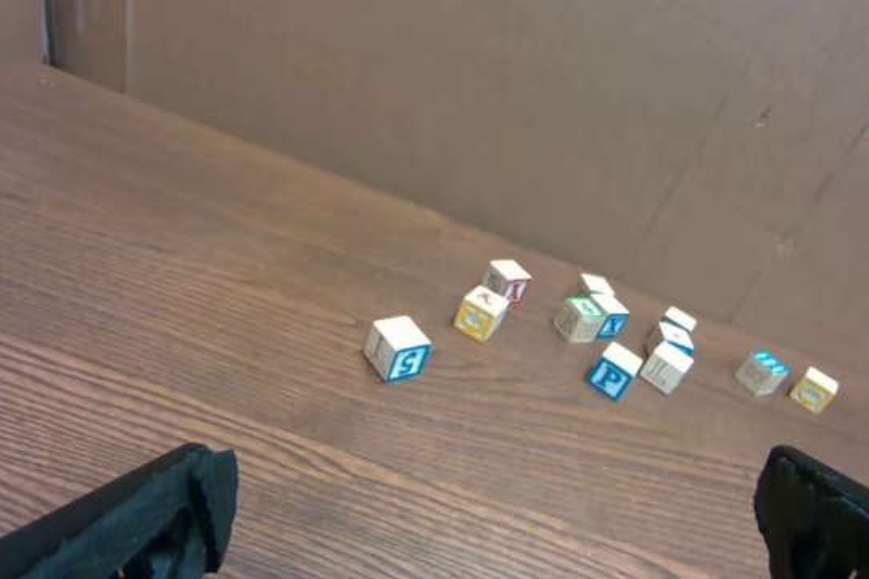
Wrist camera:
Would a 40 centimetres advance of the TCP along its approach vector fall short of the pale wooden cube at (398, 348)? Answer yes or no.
No
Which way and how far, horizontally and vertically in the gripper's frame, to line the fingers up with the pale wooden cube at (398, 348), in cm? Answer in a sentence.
In the end effector's frame, pointing the fingers straight at the pale wooden cube at (398, 348) calls for a shift of 5.0 centimetres to the left and 11.1 centimetres down.
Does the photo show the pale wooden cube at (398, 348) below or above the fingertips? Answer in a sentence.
The pale wooden cube at (398, 348) appears above the fingertips in the photo.
